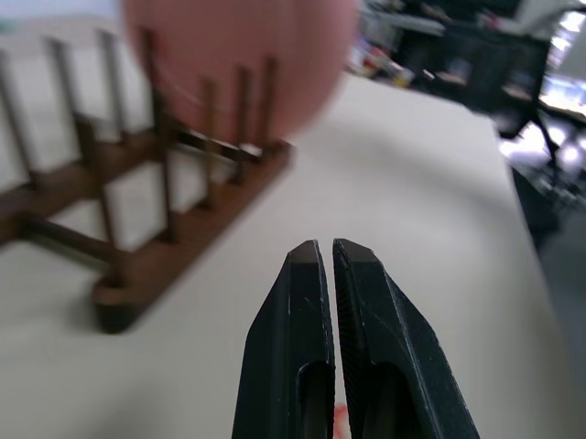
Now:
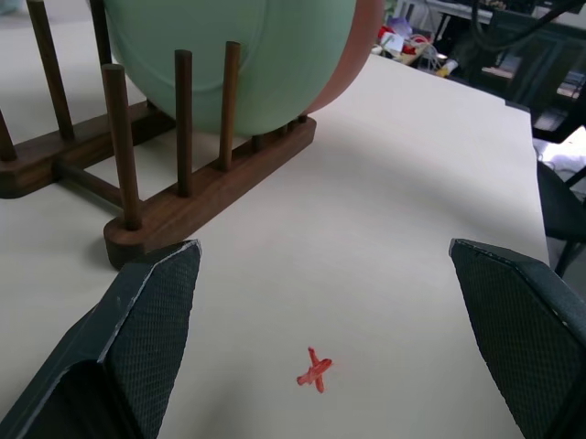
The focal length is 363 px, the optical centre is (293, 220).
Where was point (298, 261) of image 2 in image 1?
hidden
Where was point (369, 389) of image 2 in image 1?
out of view
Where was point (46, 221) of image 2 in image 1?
[21, 286]
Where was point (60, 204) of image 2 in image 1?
[35, 264]
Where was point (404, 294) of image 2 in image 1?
hidden
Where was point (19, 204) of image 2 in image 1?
out of view
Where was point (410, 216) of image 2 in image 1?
[401, 235]
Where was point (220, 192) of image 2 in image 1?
[208, 233]
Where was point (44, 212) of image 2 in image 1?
[17, 276]
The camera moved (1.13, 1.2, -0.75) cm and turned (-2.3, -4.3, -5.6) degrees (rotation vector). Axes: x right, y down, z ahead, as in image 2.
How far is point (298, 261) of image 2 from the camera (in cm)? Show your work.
Same point in image 1: hidden, so can't triangulate
Depth ≈ 20.7 cm
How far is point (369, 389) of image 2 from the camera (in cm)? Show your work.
Same point in image 1: out of view, so can't triangulate
Depth ≈ 15.3 cm
